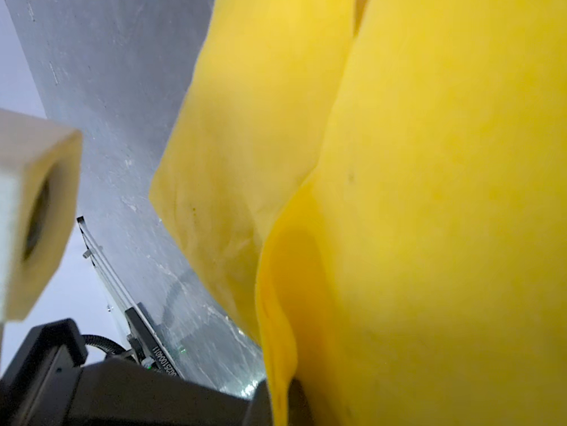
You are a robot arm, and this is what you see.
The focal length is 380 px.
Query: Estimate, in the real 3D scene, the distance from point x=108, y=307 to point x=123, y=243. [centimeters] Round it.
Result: 36 cm.
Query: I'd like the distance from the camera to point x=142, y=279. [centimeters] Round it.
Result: 33 cm.
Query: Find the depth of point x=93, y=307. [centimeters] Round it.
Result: 65 cm.
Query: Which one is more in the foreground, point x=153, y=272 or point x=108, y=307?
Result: Point x=153, y=272.
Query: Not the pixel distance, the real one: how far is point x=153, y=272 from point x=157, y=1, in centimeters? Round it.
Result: 20 cm.
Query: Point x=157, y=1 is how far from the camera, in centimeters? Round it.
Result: 12 cm.
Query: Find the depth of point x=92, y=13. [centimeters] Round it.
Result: 18 cm.
